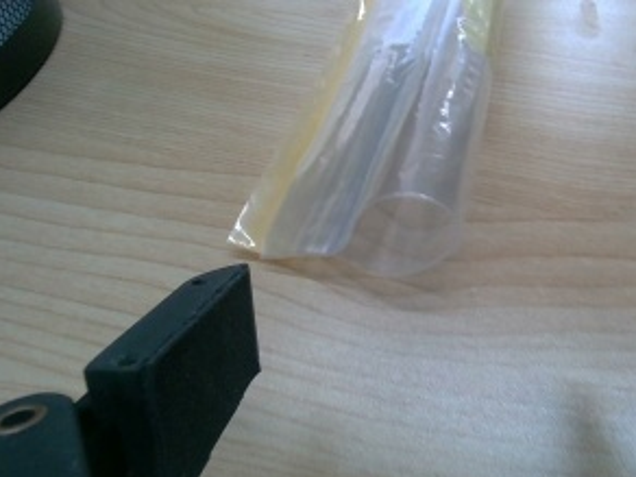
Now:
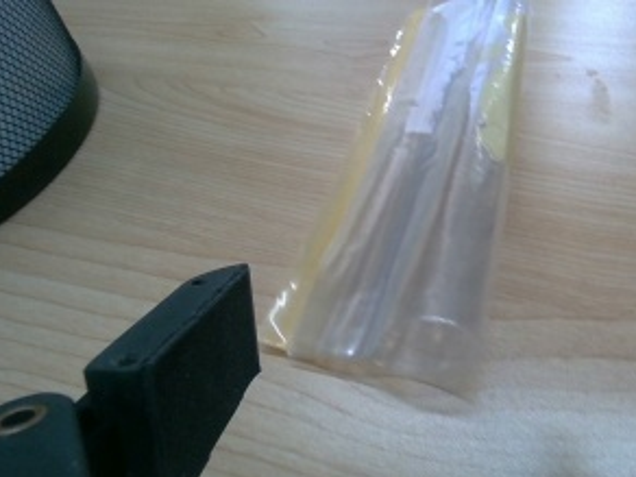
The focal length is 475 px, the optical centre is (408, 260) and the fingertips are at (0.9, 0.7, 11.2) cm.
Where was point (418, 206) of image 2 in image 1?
[396, 112]
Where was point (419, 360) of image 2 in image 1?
[396, 261]
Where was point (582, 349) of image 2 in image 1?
[565, 248]
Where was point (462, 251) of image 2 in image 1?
[440, 153]
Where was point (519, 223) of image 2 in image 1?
[500, 131]
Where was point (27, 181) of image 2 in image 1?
out of view
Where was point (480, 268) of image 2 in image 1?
[457, 170]
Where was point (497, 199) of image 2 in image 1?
[476, 102]
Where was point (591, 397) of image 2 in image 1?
[574, 293]
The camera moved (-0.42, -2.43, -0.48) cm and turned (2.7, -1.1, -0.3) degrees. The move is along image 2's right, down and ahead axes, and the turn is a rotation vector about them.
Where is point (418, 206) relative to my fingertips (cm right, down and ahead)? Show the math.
In image 1: (396, 112)
Lens distortion: small
Without the rotation = (396, 112) rotated by (-2.7, 1.1, 0.3) degrees = (406, 136)
Shift in y = 136 - 206 = -70 px
Pixels from centre = 136 - 260 = -124 px
Depth = (focal length * move down - pixels from centre * move ahead) / shift = (475 * (-2.43) - (-124) * (-0.48)) / (-70) = (-1154.25 - 59.52) / (-70) = -1213.77 / (-70) = 17.3 cm
Right of the camera = (x - centre x) * depth / focal length = (418 - 408) * 17.3 / 475 = 0.4 cm
Down from the camera = (y - centre y) * depth / focal length = (206 - 260) * 17.3 / 475 = -2.0 cm
Offset = (right, down, depth) - fingertips = (0.4, -2.0, 17.3) - (0.9, 0.7, 11.2) = (-0.5, -2.7, 6.1) cm
Between the fingers? no
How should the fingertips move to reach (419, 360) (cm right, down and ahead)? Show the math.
In image 1: (396, 261)
Lens distortion: small
Without the rotation = (396, 261) rotated by (-2.7, 1.1, 0.3) degrees = (405, 283)
Shift in y = 283 - 360 = -77 px
Pixels from centre = 283 - 260 = 23 px
Depth = (focal length * move down - pixels from centre * move ahead) / shift = (475 * (-2.43) - 23 * (-0.48)) / (-77) = (-1154.25 - (-11.04)) / (-77) = -1143.21 / (-77) = 14.8 cm
Right of the camera = (x - centre x) * depth / focal length = (419 - 408) * 14.8 / 475 = 0.3 cm
Down from the camera = (y - centre y) * depth / focal length = (360 - 260) * 14.8 / 475 = 3.1 cm
Offset = (right, down, depth) - fingertips = (0.3, 3.1, 14.8) - (0.9, 0.7, 11.2) = (-0.6, 2.4, 3.6) cm
Between the fingers? no
